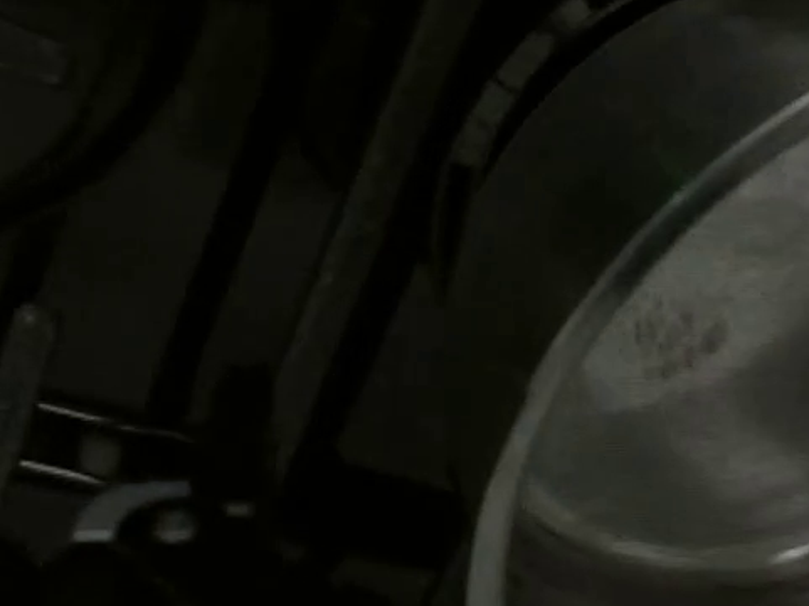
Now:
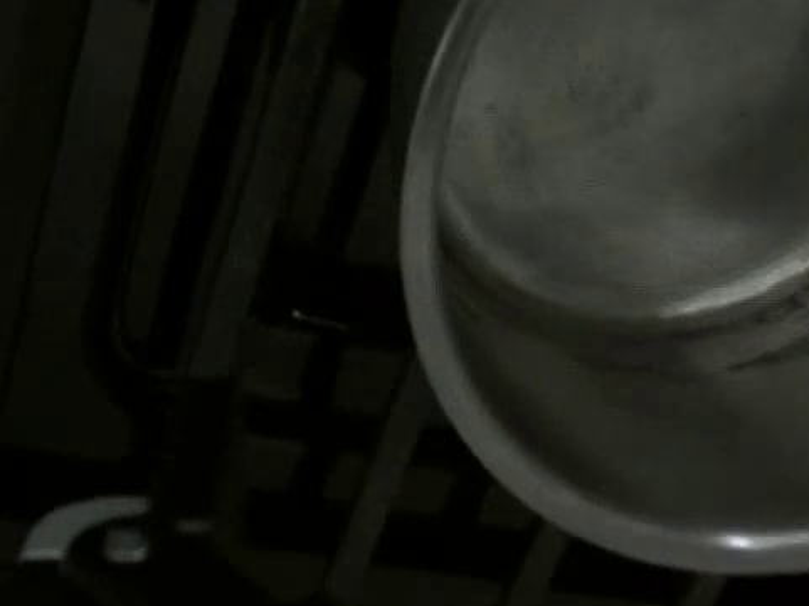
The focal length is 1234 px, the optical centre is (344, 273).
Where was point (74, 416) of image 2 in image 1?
out of view
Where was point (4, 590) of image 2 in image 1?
on the gripper
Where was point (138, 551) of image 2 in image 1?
on the gripper
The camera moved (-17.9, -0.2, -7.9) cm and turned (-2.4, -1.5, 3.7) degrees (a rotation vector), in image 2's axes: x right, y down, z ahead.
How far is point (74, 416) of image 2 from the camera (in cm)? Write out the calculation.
Match in image 1: out of view, so can't triangulate
Estimated depth: about 32.4 cm
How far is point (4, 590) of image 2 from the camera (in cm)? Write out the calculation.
Match in image 1: it moves with the camera, so can't triangulate
Estimated depth: about 11.6 cm
